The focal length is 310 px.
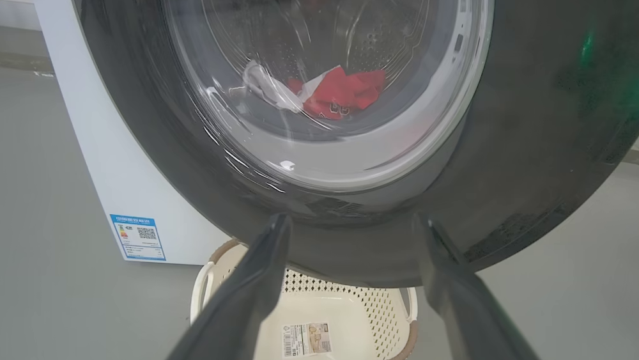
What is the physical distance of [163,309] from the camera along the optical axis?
0.547m

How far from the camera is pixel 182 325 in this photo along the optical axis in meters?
0.528

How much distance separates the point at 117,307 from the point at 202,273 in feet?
0.761

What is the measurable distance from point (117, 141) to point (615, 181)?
64.83 inches

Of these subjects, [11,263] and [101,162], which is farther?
[11,263]

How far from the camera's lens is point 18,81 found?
930 mm

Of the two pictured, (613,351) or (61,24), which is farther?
(613,351)

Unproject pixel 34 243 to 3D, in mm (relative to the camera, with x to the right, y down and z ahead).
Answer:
(-539, 120, 622)

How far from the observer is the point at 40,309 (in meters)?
0.522

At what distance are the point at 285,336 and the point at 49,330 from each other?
364 millimetres

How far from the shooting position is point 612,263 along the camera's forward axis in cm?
75.3

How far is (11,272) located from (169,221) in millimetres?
314

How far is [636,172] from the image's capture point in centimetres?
123.7

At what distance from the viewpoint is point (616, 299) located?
65.5 cm

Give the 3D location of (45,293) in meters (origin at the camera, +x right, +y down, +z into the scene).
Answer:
(-0.460, 0.192, 0.545)

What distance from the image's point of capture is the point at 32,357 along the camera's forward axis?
463 mm

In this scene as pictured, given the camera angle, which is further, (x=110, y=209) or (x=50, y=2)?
(x=110, y=209)
